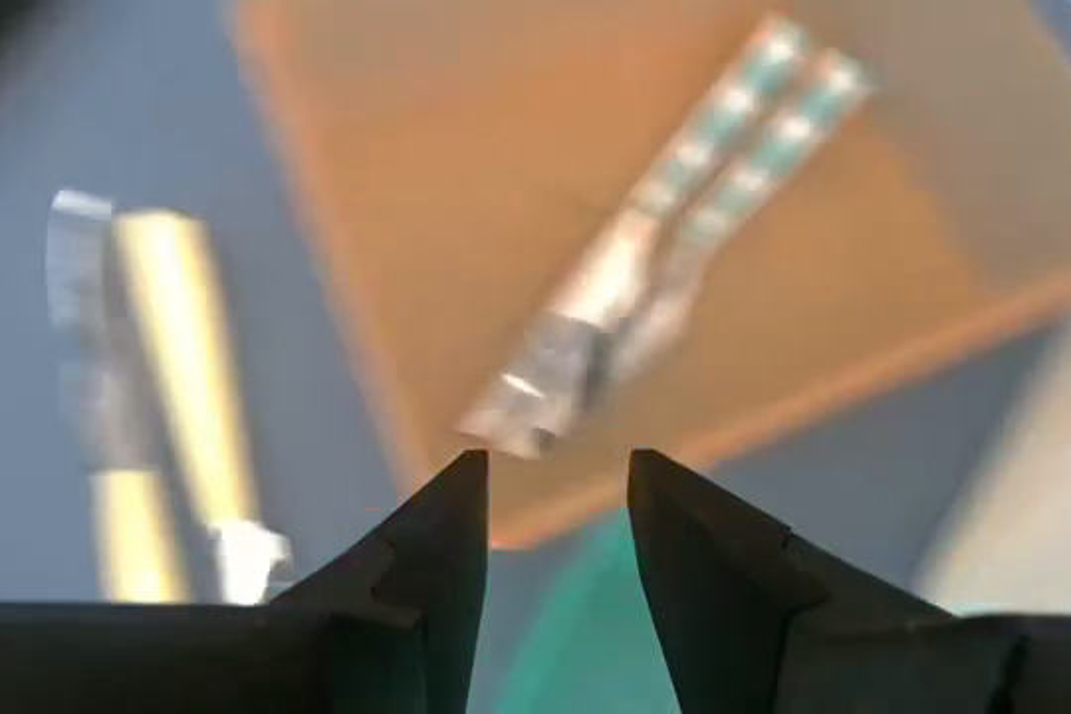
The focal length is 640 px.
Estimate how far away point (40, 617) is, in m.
0.035
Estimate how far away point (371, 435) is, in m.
0.226
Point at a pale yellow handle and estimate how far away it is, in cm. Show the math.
Position in the image: (163, 240)
Edge pixels: (154, 376), (231, 357)
Apparent size = sqrt((231 - 154)^2 + (376 - 357)^2) = 79 px
Real size ≈ 2.7 cm
Distance = focal length * real size / apparent size = 640 * 2.7 / 79 = 21.9 cm
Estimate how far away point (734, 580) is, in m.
0.069
